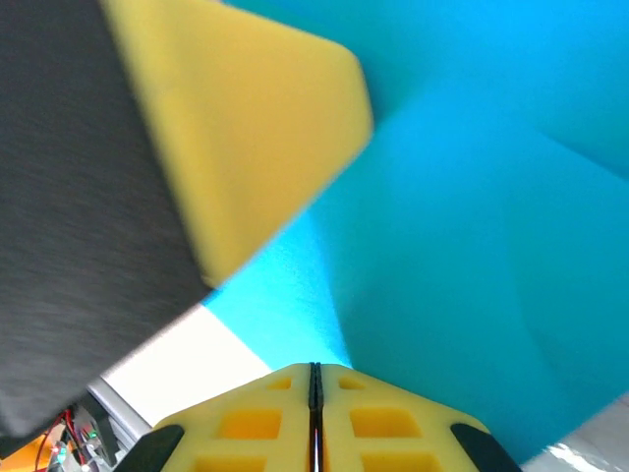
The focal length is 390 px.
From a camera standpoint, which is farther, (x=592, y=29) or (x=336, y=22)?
(x=336, y=22)

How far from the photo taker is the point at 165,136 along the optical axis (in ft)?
0.133

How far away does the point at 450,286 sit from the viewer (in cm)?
7.1

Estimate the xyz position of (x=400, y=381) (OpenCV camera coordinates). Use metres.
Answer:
(0.020, 0.032, 0.087)

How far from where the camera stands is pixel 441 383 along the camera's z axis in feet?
0.261

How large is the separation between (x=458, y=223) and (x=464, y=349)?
25mm

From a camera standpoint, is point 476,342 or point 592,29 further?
point 476,342

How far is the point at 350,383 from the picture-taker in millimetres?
79

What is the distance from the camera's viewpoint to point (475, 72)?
5.6 centimetres

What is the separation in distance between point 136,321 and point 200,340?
4.33 inches

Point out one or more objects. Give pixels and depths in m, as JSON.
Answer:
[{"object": "sheet", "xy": [472, 245], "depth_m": 0.066}]

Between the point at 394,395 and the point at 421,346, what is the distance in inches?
0.51

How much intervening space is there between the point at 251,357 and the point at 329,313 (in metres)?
0.047

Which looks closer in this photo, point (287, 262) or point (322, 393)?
point (322, 393)

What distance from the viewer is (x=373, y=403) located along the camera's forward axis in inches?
2.73

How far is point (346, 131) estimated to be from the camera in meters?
0.062

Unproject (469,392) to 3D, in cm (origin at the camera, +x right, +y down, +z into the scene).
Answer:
(3.2, 3.1, 7.6)

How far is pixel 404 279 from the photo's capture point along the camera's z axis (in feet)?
0.252
